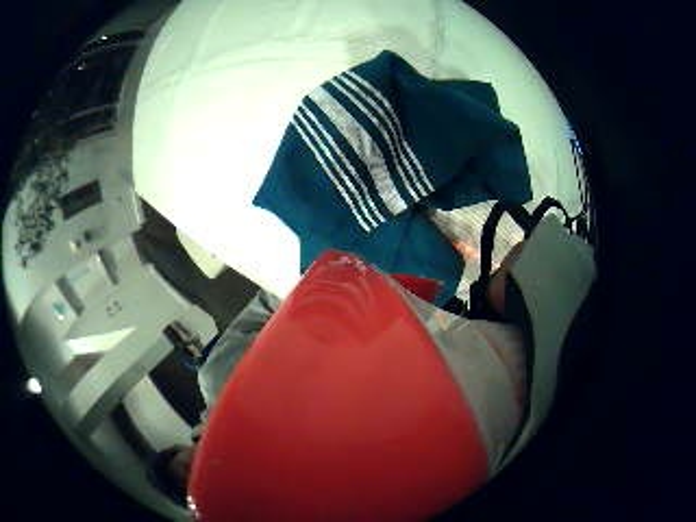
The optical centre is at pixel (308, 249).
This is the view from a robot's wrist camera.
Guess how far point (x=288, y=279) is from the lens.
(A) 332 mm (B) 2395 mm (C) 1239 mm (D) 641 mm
A
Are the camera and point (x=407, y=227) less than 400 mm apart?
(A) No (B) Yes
B
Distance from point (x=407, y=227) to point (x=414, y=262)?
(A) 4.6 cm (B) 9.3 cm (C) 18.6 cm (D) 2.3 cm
A
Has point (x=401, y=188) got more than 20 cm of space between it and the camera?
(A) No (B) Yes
A
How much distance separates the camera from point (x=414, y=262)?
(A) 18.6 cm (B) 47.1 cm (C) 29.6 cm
A
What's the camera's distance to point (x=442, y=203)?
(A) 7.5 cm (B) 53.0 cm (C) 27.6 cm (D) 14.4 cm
D
